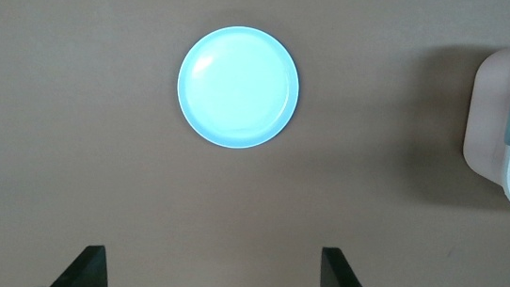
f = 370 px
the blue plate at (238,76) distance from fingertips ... 0.433 meters
